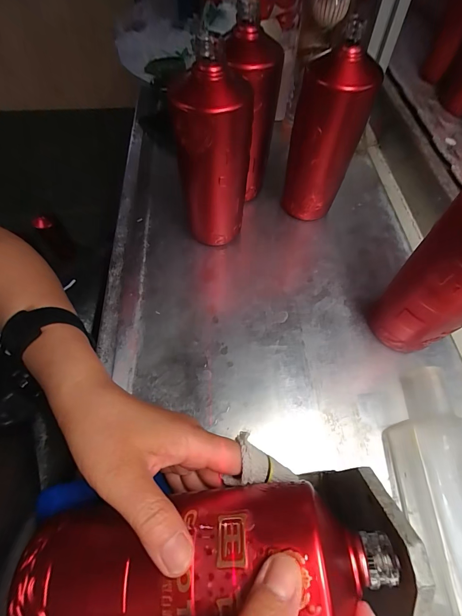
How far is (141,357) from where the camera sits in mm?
347

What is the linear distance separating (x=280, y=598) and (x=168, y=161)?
62.1cm

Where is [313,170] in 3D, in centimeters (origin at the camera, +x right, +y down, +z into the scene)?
(10.3, -17.2, 39.0)

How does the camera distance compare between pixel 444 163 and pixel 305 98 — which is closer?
pixel 305 98

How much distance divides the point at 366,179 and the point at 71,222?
5.359 ft

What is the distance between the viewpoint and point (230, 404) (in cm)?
32.3

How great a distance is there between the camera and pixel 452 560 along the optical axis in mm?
226

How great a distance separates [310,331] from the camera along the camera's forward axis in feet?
1.220

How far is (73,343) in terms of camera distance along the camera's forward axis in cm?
24.1

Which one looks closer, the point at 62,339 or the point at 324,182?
the point at 62,339

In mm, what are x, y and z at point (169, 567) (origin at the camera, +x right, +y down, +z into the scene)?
(-30, 128, 148)

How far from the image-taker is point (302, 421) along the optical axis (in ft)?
1.040

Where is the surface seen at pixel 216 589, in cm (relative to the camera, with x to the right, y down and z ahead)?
(-0.7, 13.7, 14.7)

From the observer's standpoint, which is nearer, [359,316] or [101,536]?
[101,536]

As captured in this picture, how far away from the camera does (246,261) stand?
0.426 metres

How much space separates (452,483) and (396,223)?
0.360m

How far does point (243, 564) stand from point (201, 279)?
304mm

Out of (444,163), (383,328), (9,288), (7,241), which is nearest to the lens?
(9,288)

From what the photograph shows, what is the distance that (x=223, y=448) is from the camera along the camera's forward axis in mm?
201

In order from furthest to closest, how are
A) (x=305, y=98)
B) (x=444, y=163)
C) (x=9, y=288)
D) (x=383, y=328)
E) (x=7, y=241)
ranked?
(x=444, y=163) → (x=305, y=98) → (x=383, y=328) → (x=7, y=241) → (x=9, y=288)

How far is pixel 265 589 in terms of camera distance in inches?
5.28

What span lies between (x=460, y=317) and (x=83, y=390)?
1.047ft

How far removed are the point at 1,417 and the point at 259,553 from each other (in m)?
0.222
